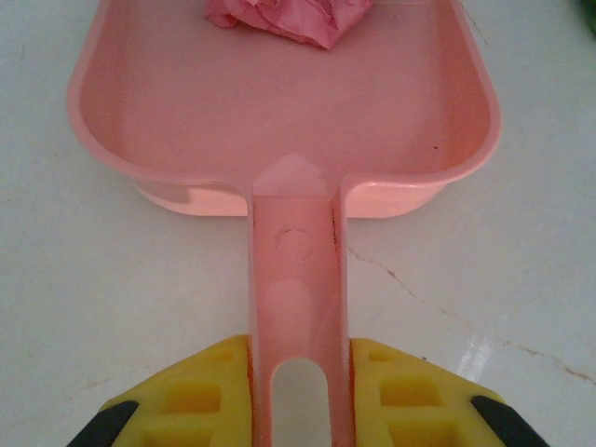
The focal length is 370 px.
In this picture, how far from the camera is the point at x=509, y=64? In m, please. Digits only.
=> 0.168
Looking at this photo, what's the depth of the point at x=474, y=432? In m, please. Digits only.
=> 0.055
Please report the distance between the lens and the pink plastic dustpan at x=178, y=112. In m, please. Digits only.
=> 0.141
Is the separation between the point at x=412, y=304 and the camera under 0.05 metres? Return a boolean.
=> False
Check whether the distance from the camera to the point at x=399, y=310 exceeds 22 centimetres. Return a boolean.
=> False
